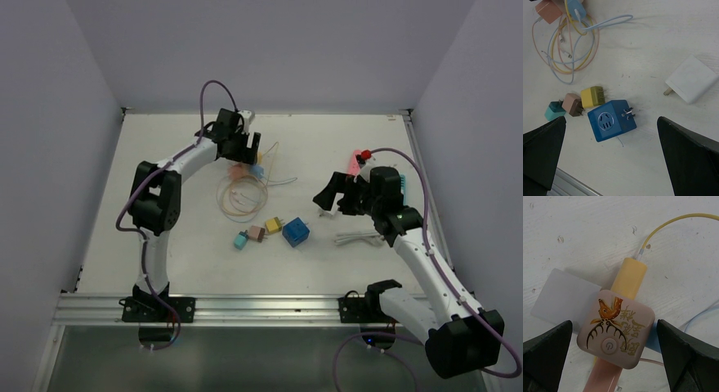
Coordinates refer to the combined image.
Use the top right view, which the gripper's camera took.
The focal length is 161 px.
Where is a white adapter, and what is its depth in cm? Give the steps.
Position in the image: (692, 78)
Edge pixels: (678, 94), (705, 65)
Size in the image = sqrt((705 - 678)^2 + (94 - 65)^2) = 40 px
Actual size ≈ 5.5 cm
Distance = focal length * actual size / size in the image = 161 * 5.5 / 40 = 22.1 cm
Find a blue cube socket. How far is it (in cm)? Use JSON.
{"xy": [612, 121], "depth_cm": 27.1}
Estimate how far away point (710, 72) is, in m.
0.220
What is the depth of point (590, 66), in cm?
36.7
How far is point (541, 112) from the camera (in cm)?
46.4
